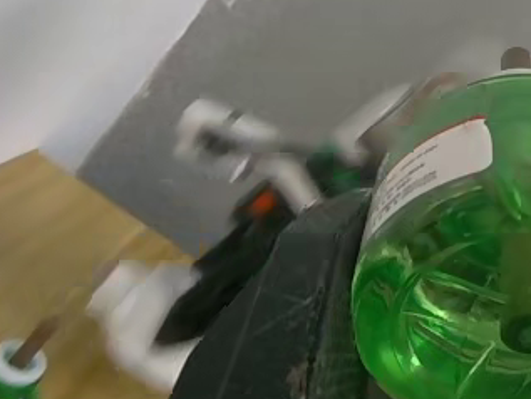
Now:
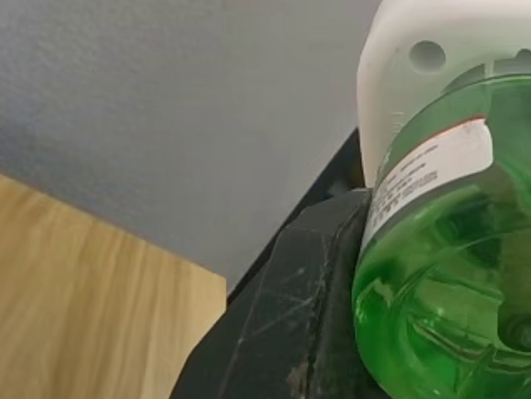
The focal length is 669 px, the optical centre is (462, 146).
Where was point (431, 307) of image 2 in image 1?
moved
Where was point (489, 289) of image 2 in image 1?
moved
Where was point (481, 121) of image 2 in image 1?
on the gripper
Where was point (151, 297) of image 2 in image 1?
hidden
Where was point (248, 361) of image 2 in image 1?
on the gripper
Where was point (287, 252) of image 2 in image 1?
on the gripper
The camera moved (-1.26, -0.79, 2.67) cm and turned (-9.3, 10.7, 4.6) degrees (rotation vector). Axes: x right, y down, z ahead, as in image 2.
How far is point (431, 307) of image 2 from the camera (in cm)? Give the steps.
In image 1: it moved, so can't triangulate
Estimated depth ~ 7.8 cm
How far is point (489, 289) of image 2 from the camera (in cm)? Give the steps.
In image 1: it moved, so can't triangulate
Estimated depth ~ 7.7 cm
